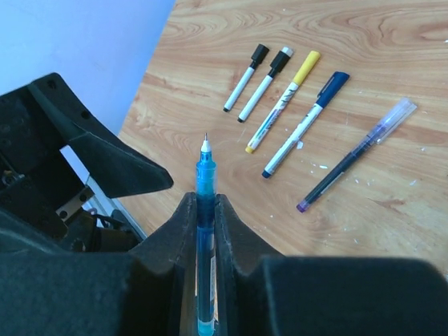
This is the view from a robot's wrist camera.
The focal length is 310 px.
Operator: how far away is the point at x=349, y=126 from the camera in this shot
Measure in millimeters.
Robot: Close to 314 mm.
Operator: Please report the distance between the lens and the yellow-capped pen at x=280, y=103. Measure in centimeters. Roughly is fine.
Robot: About 38 cm.
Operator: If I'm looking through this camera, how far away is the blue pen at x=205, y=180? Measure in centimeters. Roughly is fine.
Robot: The depth is 14 cm.
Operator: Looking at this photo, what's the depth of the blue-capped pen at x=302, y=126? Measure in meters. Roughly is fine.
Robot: I'd estimate 0.34 m.
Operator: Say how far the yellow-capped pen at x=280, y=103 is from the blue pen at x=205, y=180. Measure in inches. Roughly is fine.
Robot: Somewhere around 10 in.
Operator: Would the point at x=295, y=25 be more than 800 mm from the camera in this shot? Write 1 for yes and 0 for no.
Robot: 0
